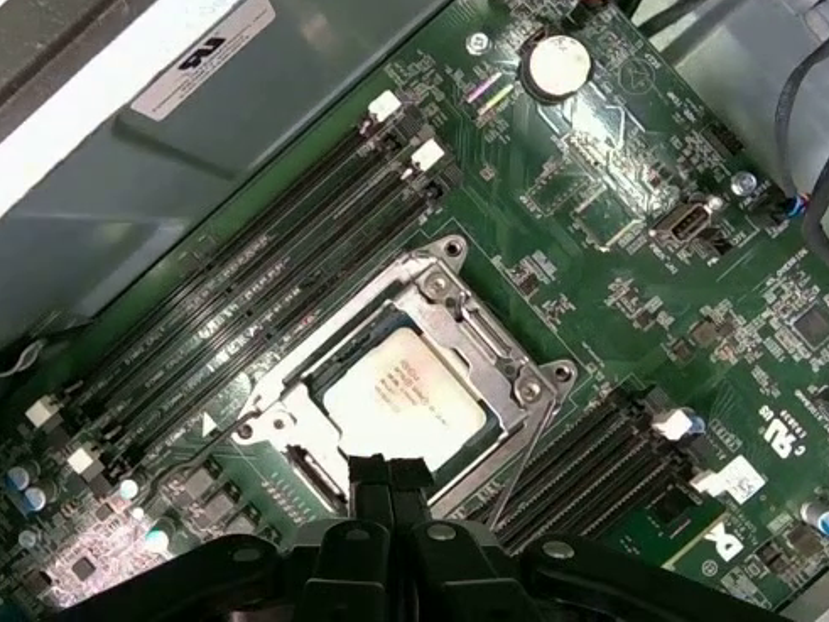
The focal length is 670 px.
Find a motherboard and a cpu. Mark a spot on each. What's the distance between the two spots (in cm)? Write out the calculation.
Motherboard: at (620, 252), depth ≈ 22.4 cm
Cpu: at (404, 392), depth ≈ 21.8 cm
Difference in the image plane ≈ 8.6 cm
Depth difference = 22.4 − 21.8 = 0.6 cm
Straight-line distance = √(difference in the image plane² + depth difference²) = √(8.6² + 0.6²) = 8.6 cm
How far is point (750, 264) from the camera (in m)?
0.223
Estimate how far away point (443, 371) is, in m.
0.218
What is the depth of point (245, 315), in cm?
22.6
